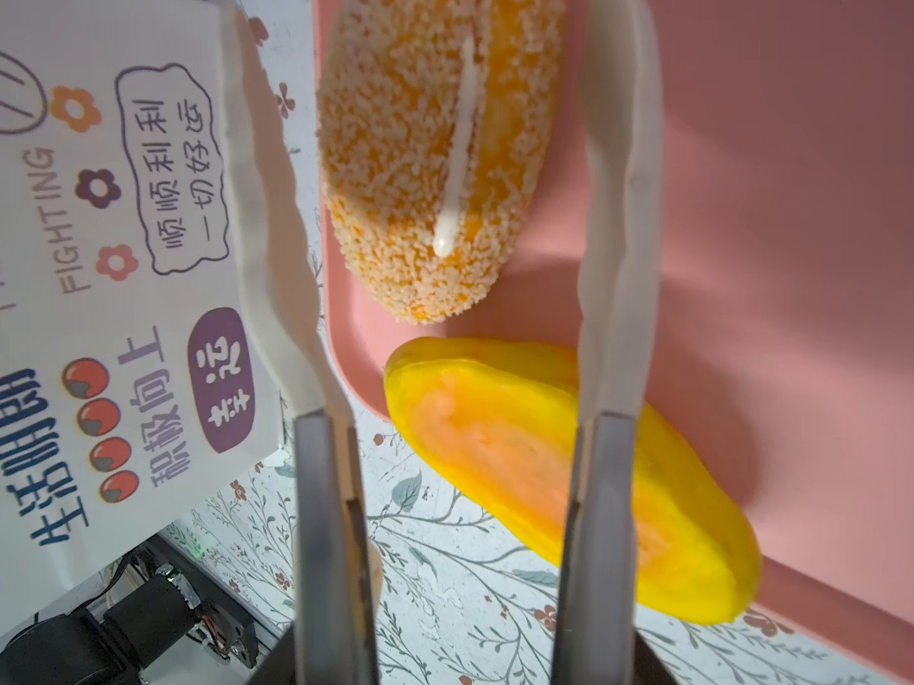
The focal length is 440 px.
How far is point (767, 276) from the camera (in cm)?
11.5
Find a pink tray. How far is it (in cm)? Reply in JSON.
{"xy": [872, 356], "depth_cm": 11.0}
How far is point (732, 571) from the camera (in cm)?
10.8
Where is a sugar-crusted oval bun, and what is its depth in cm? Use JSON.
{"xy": [438, 80], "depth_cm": 9.6}
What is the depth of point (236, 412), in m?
0.229
